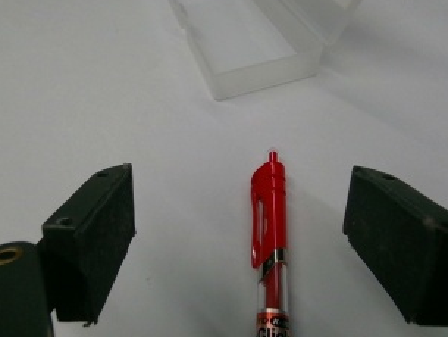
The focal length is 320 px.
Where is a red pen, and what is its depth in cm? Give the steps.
Location: (268, 178)
Opposite edges: (251, 245), (285, 244)
Size in the image = sqrt((285 - 251)^2 + (245 - 244)^2) = 34 px
Actual size ≈ 1.5 cm
Depth = focal length * actual size / size in the image = 320 * 1.5 / 34 = 14.1 cm
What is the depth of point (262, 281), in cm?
12.3
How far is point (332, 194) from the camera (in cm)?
15.1
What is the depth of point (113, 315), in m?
0.13
